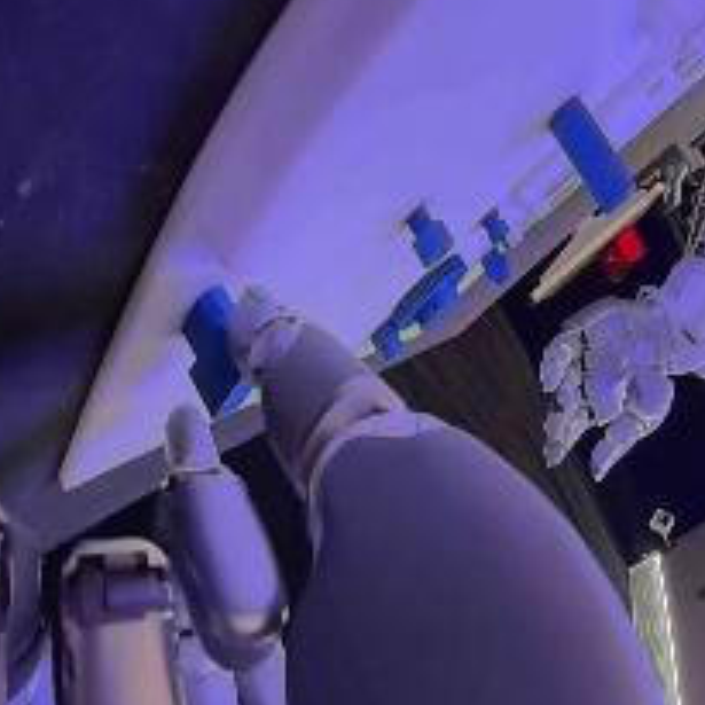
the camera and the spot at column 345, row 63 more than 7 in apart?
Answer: no
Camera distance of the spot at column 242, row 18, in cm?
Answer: 8.1 cm
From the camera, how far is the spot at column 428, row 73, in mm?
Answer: 96 mm
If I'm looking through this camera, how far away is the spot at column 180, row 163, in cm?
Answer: 9.9 cm
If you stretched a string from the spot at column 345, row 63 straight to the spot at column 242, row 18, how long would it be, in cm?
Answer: 2.0 cm
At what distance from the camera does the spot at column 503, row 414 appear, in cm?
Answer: 201.7 cm
